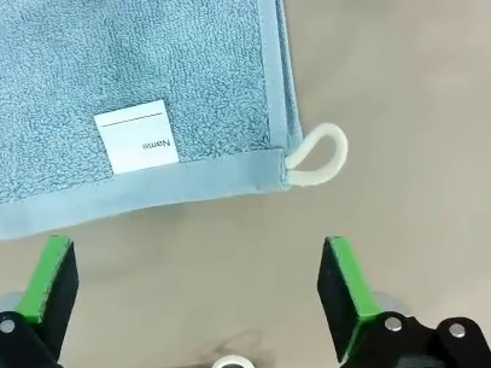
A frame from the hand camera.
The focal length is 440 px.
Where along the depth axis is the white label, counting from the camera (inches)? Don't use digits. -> eight inches
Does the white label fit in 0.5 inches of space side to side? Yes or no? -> no
